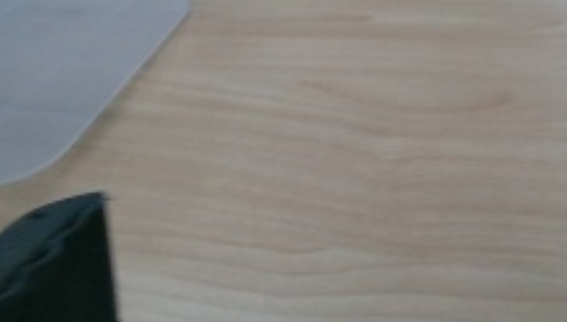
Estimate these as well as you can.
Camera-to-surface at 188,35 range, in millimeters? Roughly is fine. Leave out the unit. 331
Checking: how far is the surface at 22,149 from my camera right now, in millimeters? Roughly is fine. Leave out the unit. 249
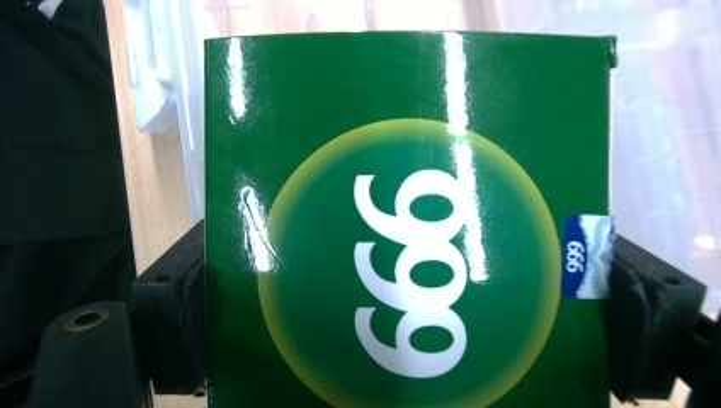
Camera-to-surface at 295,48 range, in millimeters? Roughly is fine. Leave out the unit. 67
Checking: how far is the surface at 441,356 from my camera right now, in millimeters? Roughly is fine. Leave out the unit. 69
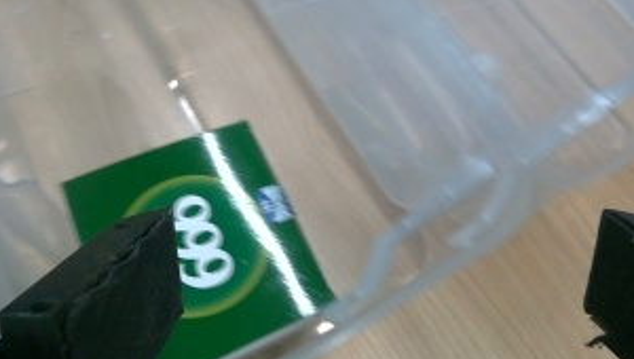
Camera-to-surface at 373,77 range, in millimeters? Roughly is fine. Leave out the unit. 320
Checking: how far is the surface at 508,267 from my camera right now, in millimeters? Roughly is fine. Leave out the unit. 267
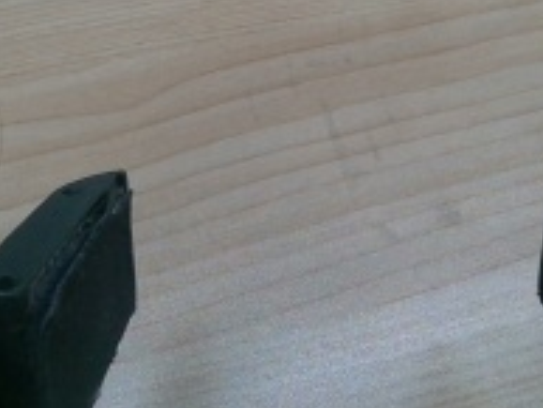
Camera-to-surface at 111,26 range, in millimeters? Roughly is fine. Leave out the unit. 180
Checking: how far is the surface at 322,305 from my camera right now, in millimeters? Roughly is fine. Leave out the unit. 140
